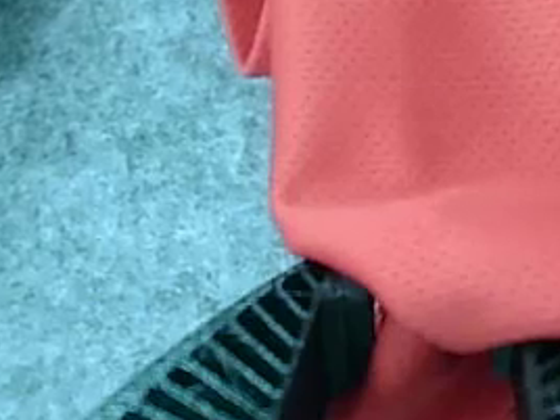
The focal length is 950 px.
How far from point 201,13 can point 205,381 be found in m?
0.078

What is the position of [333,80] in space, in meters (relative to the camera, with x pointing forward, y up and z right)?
(0.124, 0.017, 0.007)

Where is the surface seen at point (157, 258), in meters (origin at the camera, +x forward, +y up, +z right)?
(0.166, -0.008, -0.020)

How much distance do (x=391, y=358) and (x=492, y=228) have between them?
0.83 inches

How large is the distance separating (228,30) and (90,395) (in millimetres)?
66

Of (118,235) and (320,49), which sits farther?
(118,235)

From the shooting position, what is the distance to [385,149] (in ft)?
0.400

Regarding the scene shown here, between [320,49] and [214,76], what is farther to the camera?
[214,76]

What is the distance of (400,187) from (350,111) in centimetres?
1.2

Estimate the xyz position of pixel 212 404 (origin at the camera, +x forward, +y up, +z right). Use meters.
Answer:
(0.104, -0.020, -0.007)

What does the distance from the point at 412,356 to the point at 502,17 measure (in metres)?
0.044

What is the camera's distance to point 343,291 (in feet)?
0.391

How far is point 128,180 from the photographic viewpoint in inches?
6.65

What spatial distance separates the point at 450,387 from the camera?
124mm

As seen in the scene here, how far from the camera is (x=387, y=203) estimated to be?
120 millimetres

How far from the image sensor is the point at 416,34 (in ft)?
0.399

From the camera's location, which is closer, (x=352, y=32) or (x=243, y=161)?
(x=352, y=32)

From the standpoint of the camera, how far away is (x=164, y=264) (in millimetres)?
165

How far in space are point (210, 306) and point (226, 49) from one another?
1.68 inches

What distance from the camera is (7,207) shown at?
0.180 metres

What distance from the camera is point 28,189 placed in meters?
0.179
